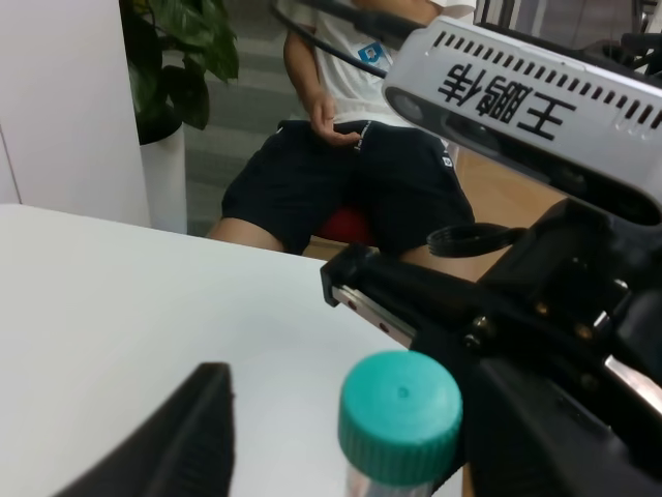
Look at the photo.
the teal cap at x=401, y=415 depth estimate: 12 cm
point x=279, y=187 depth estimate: 109 cm
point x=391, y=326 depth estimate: 22 cm
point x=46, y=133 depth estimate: 78 cm
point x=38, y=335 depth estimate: 58 cm
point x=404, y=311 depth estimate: 21 cm
